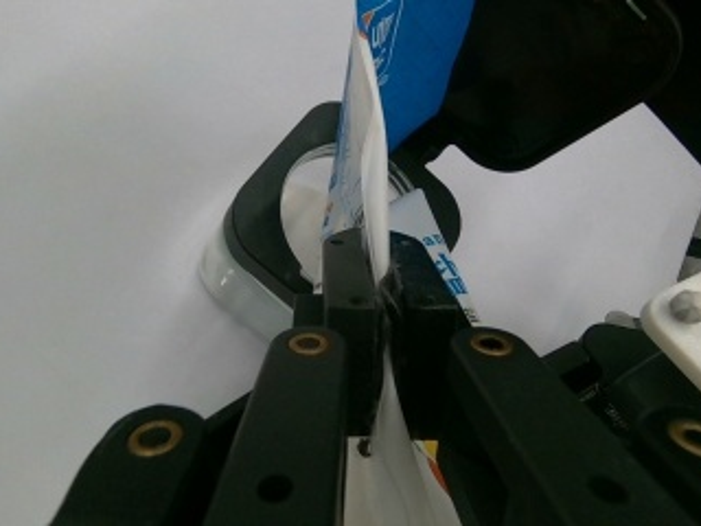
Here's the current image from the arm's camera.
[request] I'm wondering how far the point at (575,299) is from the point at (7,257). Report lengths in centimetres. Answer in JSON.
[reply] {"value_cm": 31.9}
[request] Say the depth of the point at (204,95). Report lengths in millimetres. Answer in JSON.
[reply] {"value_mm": 242}
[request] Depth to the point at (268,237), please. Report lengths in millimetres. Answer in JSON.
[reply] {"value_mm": 151}
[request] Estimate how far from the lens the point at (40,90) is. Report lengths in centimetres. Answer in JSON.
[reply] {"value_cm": 20.7}
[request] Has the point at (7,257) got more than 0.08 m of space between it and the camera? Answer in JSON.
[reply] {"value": true}
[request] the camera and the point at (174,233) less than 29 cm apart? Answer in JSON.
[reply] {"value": true}
